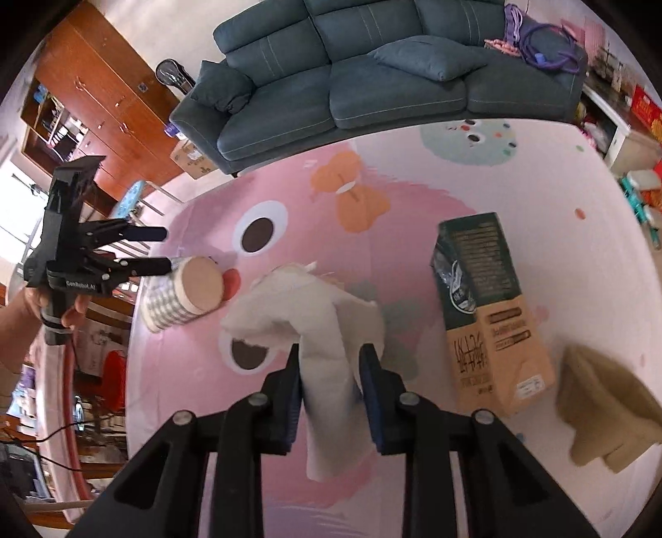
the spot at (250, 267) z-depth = 24 cm
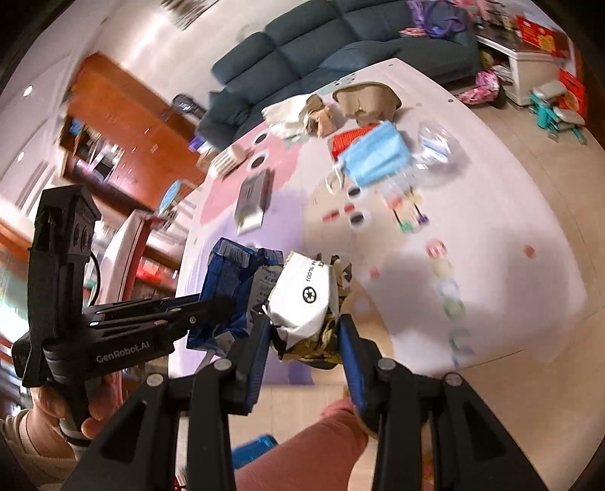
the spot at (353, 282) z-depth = 25 cm
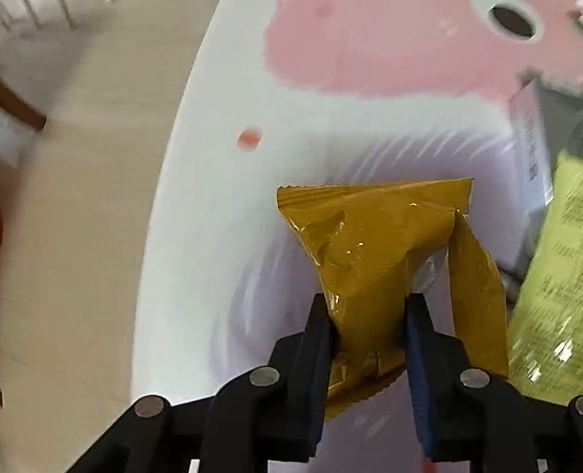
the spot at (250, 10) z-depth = 24 cm
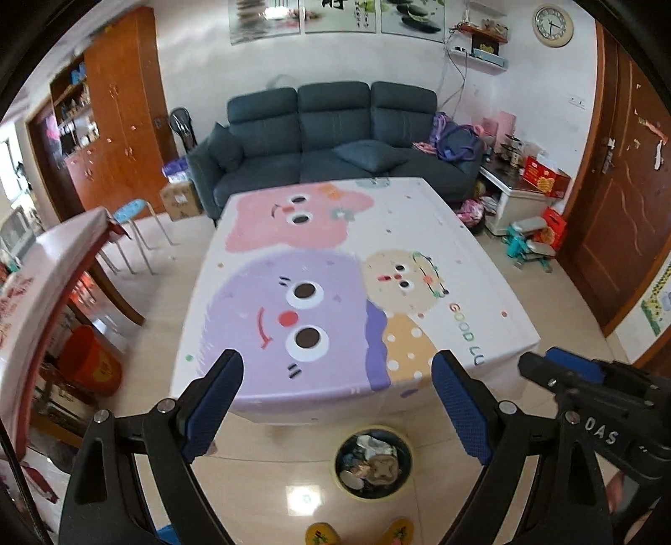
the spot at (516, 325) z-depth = 39 cm
